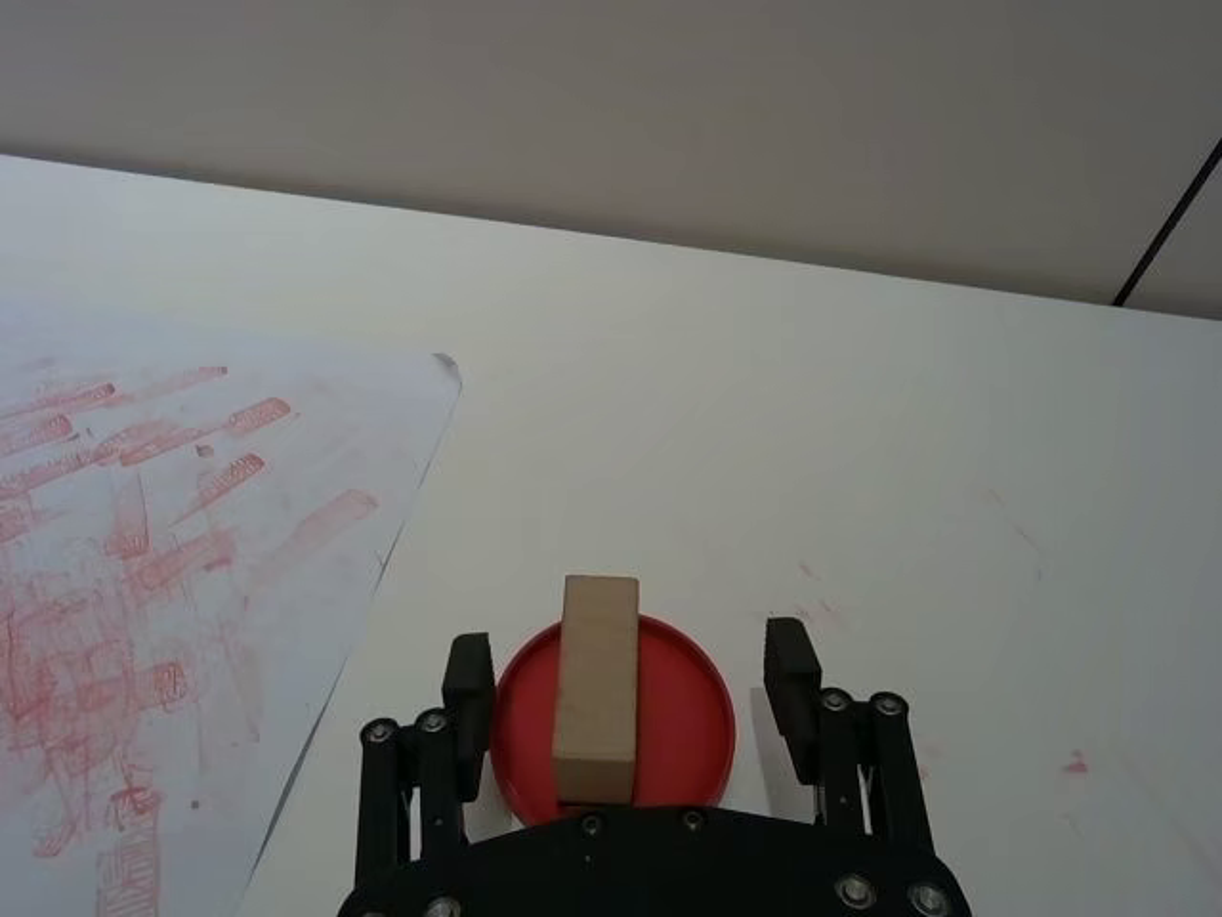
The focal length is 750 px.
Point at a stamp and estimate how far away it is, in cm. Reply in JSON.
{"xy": [598, 667], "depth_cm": 17.5}
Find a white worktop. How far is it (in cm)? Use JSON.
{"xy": [915, 440], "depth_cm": 27.4}
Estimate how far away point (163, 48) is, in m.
0.30
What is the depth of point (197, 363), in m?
0.27
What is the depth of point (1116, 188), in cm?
31.0
